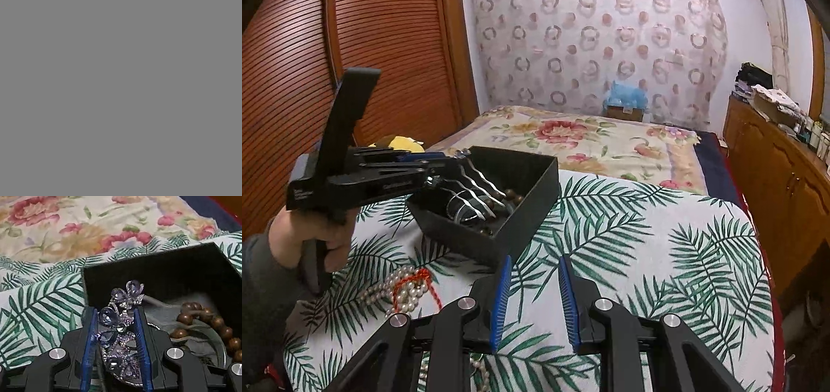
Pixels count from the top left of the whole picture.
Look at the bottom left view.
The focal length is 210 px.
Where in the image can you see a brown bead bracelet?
(223,332)

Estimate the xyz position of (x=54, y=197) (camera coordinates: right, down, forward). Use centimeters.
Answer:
(-35.1, -49.4, 98.3)

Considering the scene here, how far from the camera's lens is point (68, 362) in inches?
3.21

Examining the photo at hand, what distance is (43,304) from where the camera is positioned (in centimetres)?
21.5

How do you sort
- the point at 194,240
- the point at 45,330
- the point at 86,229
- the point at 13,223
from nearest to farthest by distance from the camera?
the point at 45,330 → the point at 194,240 → the point at 86,229 → the point at 13,223

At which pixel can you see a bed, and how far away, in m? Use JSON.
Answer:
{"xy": [61, 219], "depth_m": 0.848}

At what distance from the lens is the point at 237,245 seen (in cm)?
26.2

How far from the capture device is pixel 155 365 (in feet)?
0.264

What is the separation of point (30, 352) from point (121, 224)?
2.298 ft

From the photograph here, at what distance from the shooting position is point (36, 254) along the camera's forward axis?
690mm

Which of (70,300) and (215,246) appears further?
(70,300)

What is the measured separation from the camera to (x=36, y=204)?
944 millimetres

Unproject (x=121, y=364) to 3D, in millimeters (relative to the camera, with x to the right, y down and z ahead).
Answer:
(0, 41, 118)

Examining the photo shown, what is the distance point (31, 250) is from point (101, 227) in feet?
0.942

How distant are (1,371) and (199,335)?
14.5 centimetres

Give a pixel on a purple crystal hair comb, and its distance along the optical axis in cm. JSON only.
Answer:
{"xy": [119, 329], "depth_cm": 12.6}

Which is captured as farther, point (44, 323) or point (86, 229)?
point (86, 229)

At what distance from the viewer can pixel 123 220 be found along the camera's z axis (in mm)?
818

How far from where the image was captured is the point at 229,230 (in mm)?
765

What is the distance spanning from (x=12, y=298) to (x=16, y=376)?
16.7 cm
